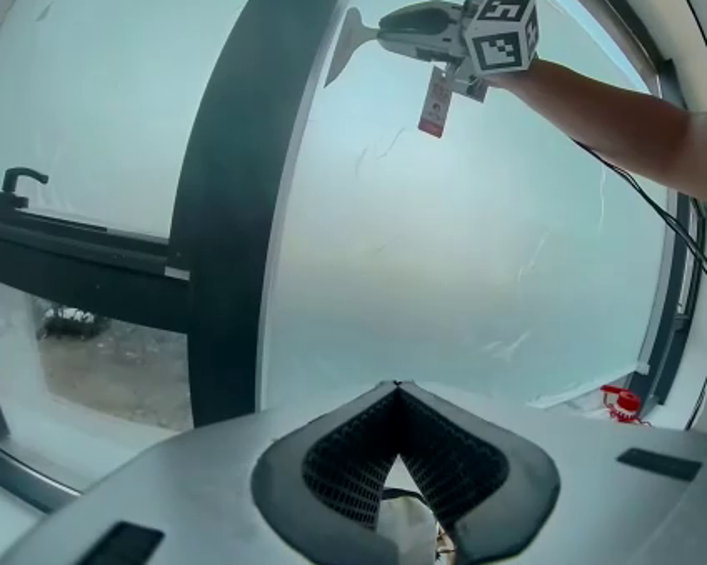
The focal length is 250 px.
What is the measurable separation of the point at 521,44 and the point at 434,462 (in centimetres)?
35.9

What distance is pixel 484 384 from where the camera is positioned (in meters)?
0.506

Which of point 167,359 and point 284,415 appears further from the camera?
point 284,415

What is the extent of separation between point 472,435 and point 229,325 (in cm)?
25.0

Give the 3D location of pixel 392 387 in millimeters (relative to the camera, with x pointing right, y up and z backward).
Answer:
(15, -43, -100)

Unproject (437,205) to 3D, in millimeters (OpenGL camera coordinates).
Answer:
(140, 129, -394)

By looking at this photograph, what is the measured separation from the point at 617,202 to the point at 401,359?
0.835 m

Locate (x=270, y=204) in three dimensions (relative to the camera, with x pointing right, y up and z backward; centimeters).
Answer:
(-8.2, 7.5, -23.7)

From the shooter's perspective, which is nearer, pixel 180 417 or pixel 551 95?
pixel 551 95

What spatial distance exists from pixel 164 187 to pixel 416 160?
365 millimetres

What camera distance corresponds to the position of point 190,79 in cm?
25.2

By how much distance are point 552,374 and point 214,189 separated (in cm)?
85.7

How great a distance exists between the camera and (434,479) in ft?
0.263

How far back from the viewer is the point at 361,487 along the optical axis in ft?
0.272

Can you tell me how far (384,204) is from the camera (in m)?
0.376

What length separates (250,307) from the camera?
25.5 cm

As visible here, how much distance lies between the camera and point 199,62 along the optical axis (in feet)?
0.811

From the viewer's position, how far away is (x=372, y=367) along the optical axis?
0.432 meters

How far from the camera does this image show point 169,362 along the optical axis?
29.8 cm

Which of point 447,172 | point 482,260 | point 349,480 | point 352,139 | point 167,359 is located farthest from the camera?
point 482,260

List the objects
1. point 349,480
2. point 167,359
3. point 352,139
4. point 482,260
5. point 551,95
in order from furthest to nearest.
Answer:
point 482,260 > point 352,139 > point 167,359 > point 551,95 > point 349,480

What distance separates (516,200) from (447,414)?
0.500 m
